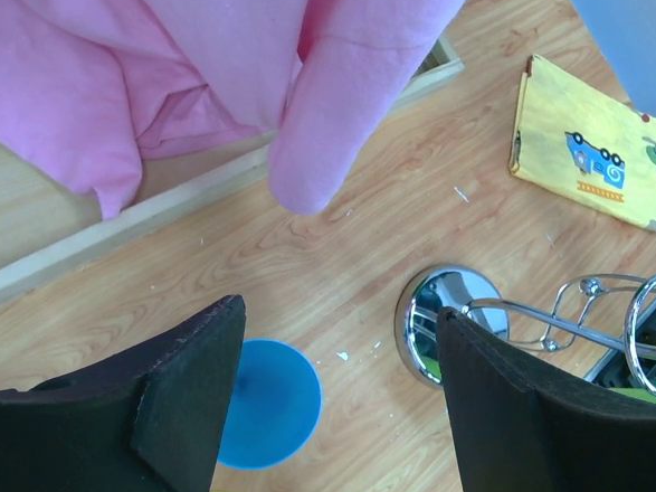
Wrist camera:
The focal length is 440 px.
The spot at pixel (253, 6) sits 20.6 cm from the camera.
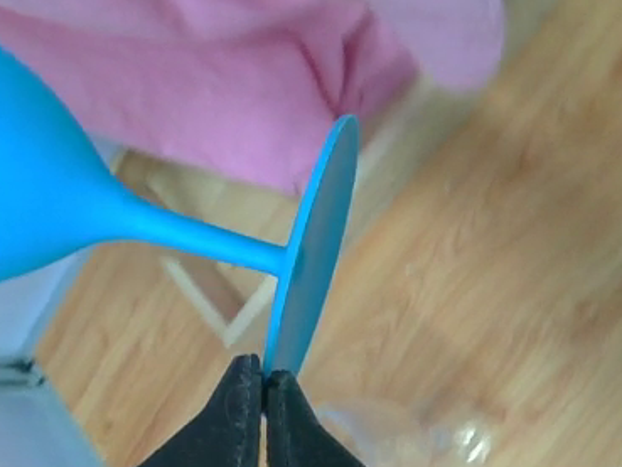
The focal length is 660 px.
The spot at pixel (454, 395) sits 47.9 cm from the camera.
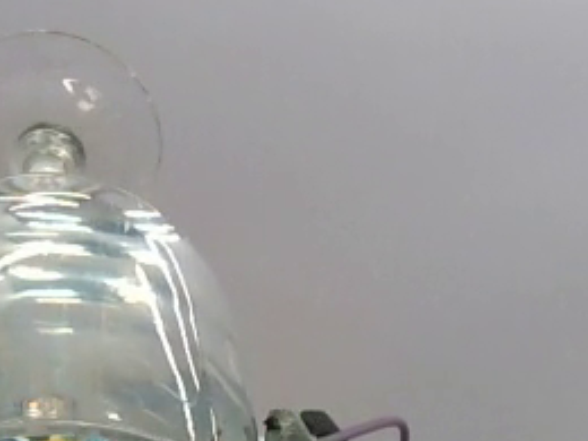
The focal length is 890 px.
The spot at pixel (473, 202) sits 89.8 cm from the camera.
